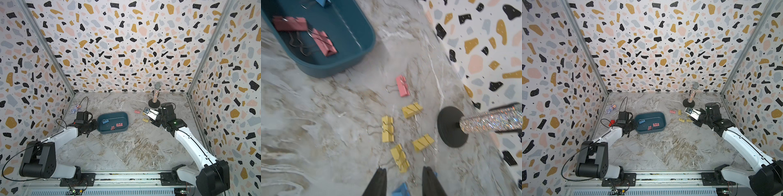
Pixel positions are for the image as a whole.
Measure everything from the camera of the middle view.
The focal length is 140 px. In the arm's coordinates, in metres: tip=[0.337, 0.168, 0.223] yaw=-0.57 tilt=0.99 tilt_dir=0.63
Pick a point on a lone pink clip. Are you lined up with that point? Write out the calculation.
Lone pink clip: pixel (402, 85)
Going straight down, the gripper lands at: (351, 166)
Error right in the image ~ 0.092 m
Error up in the image ~ 0.175 m
Image right, in the arm's axes = (cos(yaw), sin(yaw)) = (cos(-0.57), sin(-0.57)) = (0.842, -0.540)
Image up, in the arm's axes = (-sin(yaw), cos(yaw)) = (0.540, 0.842)
Move = error right * image right + error up * image up = 0.092 * (0.842, -0.540) + 0.175 * (0.540, 0.842) = (0.172, 0.098) m
Target = tip + move = (0.337, 0.168) + (0.172, 0.098) = (0.509, 0.266) m
Distance to move = sqrt(0.172**2 + 0.098**2) = 0.198 m
Lined up (within 0.02 m)? 0.198 >= 0.02, so no
